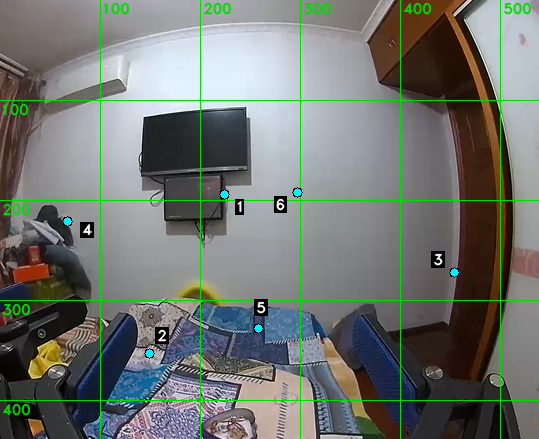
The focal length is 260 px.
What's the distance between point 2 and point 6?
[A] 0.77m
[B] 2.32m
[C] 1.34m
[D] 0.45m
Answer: C
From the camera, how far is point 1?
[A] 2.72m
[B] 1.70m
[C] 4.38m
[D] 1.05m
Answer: B
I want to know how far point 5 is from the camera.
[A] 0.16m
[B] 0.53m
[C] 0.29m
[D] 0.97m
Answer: D
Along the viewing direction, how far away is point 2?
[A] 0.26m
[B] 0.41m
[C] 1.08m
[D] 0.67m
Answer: D
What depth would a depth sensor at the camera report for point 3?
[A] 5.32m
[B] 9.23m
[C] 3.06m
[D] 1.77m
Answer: D
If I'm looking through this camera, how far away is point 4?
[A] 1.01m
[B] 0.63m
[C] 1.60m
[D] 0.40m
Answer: C
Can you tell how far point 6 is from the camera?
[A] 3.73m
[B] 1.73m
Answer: B
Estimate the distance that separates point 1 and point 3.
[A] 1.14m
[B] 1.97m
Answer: B
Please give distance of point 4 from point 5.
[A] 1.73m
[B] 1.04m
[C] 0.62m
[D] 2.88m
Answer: A
